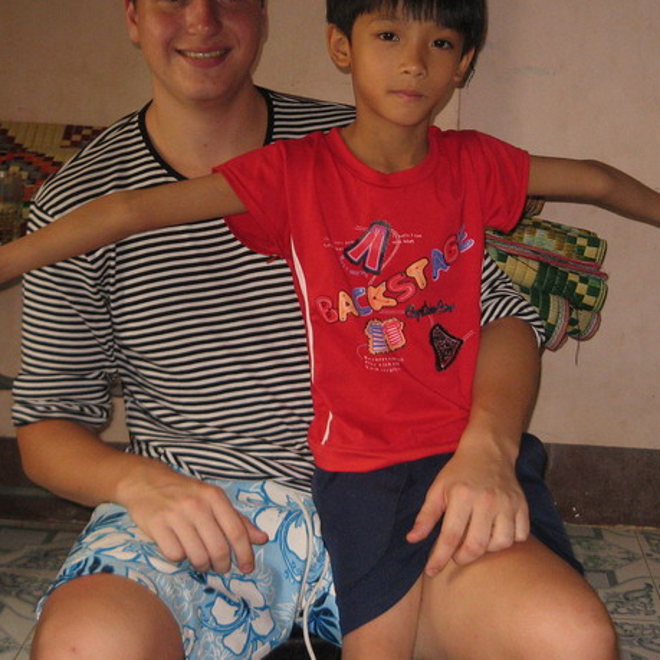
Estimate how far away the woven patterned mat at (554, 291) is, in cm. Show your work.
Edges: (548, 220), (548, 350)
True size ~ 27.2 cm
Size in the image = 350 - 220 = 130 px
Focal length ~ 990 px
Distance = focal length * true size / size in the image = 990 * 27.2 / 130 = 207.1 cm
